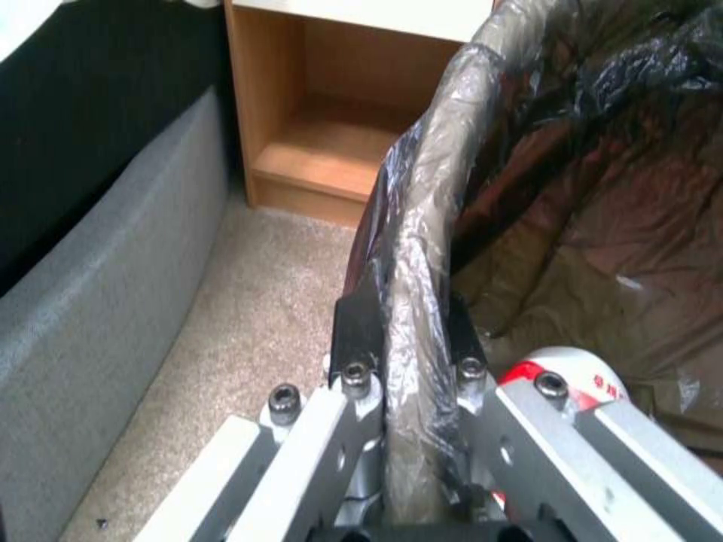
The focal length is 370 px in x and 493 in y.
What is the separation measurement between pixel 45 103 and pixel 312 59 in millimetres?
579

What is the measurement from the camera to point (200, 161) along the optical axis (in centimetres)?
57.7

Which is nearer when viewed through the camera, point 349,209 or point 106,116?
point 106,116

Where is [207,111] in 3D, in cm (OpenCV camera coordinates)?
(-24.7, -19.7, 58.9)

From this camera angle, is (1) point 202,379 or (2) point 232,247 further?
(2) point 232,247

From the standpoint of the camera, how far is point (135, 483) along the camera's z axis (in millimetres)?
411

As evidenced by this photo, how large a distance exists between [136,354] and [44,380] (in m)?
0.12

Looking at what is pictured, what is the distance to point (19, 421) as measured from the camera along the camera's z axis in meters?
0.31

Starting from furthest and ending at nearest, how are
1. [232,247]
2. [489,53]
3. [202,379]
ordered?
1. [232,247]
2. [202,379]
3. [489,53]

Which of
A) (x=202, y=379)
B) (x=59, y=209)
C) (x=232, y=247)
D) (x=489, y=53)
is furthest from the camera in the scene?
(x=232, y=247)

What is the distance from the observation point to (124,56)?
15.96 inches

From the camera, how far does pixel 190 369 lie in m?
0.50

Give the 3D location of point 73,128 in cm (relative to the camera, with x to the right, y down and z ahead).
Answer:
(-28.9, -11.0, 36.6)

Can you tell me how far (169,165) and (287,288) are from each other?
8.66 inches

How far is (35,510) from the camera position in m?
0.33

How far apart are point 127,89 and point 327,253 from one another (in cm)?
34.5

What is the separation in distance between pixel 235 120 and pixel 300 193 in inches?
7.05

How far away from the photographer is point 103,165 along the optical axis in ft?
1.37

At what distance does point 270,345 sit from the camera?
21.36 inches

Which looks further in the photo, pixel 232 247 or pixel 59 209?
pixel 232 247

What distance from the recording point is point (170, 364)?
1.647 ft

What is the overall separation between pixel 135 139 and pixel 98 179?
2.50 inches

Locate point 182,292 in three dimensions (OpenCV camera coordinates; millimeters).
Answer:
(-262, 20, 538)
